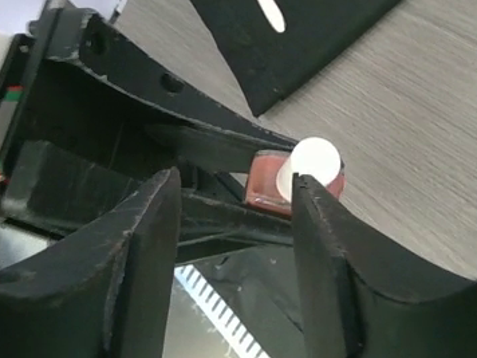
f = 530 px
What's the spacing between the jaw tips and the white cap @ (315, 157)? About 2.9 centimetres
